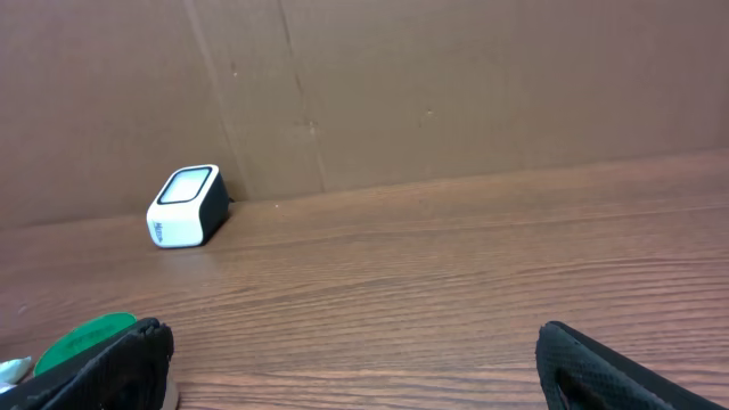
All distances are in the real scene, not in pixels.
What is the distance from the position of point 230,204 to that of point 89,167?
0.298 meters

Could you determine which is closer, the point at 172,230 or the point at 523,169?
the point at 172,230

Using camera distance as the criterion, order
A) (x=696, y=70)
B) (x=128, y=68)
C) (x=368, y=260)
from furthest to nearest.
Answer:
(x=128, y=68), (x=696, y=70), (x=368, y=260)

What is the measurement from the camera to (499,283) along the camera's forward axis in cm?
37.1

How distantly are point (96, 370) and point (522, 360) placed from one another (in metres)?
0.296

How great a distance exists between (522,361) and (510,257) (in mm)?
138

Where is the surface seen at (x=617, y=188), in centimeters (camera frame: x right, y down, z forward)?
(34.6, -2.0, 49.5)

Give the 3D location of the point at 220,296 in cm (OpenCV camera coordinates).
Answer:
(-16.5, 10.9, 43.3)

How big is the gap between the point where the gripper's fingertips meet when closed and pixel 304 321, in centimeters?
29.3

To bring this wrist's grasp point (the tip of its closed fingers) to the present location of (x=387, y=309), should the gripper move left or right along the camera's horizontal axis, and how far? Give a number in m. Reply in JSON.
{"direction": "right", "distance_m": 0.027}

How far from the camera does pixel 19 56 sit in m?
0.633

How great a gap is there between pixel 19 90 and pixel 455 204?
2.598 ft

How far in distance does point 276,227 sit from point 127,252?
0.798 feet

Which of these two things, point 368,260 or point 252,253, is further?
point 252,253

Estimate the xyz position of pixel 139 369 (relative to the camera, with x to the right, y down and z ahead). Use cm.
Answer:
(-4.8, 3.6, 8.0)

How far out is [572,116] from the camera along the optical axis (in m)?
0.553

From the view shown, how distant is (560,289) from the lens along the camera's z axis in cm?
34.8

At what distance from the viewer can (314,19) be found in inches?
21.23

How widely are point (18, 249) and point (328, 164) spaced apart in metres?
0.591

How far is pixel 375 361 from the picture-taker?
1.024 feet

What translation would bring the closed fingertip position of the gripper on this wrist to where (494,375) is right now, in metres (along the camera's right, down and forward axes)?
(0.102, 0.097, 0.186)

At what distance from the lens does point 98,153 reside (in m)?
0.697

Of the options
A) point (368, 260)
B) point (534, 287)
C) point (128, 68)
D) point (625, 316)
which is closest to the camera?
point (625, 316)

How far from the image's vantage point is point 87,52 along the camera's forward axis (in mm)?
609

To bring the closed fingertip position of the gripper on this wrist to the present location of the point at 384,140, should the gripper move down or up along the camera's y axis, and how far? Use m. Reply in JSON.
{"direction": "up", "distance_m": 0.138}

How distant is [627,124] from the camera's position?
548 millimetres

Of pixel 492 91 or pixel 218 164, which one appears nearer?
pixel 492 91
